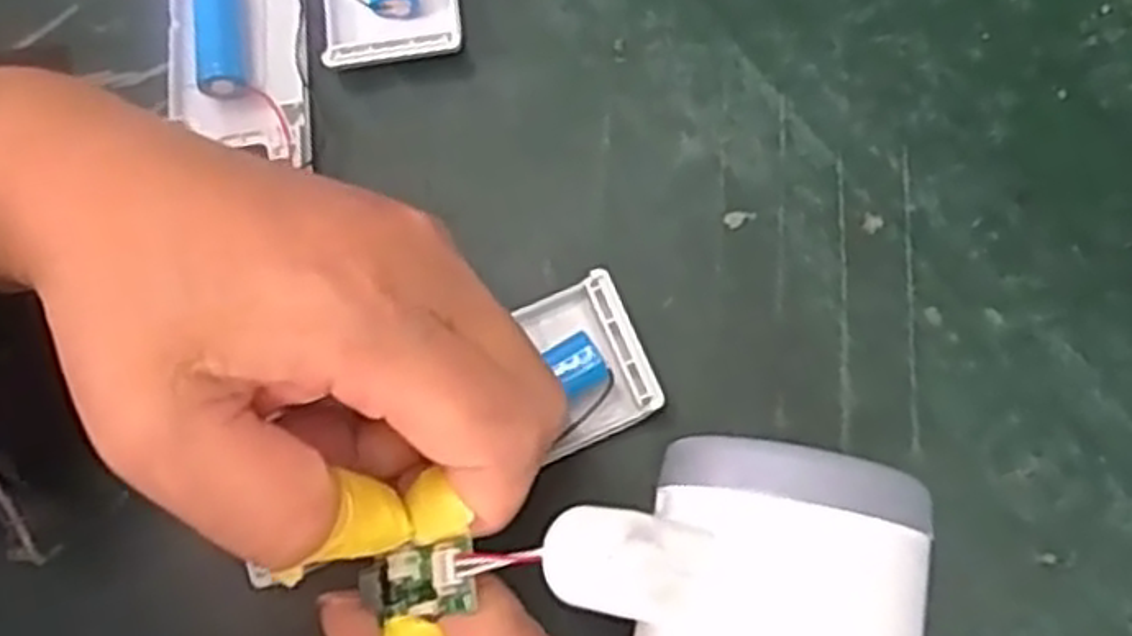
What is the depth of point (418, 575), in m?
0.22
